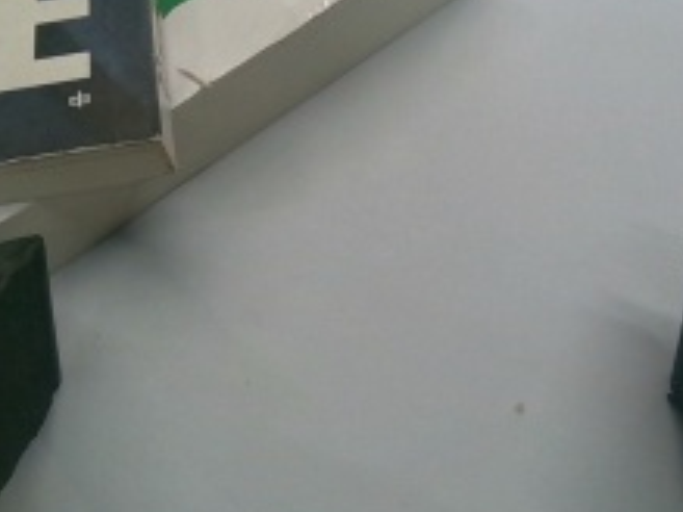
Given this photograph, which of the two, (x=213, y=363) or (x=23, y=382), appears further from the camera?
(x=213, y=363)

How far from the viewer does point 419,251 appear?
0.354 feet

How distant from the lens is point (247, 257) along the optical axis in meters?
0.106

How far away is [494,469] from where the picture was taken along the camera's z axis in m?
0.094

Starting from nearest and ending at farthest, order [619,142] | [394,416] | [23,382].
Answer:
[23,382] < [394,416] < [619,142]

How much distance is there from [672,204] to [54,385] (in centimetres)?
10.0

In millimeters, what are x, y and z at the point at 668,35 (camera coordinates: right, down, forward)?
(62, -42, 130)

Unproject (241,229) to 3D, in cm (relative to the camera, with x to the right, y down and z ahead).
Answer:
(-1.6, -0.4, 10.8)

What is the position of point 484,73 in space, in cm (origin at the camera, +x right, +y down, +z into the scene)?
(2.6, -3.4, 12.5)

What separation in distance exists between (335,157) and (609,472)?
0.205 ft

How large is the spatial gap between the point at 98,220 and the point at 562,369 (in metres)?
0.073

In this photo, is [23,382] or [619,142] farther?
[619,142]

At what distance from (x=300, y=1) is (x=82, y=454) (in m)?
0.075

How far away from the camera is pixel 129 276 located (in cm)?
10.4

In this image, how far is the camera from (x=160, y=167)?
0.088m

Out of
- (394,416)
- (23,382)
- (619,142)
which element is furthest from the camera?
(619,142)

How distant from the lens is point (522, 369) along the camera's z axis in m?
0.100

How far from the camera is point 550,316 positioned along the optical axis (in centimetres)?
10.4

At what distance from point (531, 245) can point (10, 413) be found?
0.256ft

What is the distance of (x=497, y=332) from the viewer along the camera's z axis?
4.04 inches

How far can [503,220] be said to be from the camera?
0.111 meters

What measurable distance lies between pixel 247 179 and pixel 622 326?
62mm

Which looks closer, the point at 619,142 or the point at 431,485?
the point at 431,485
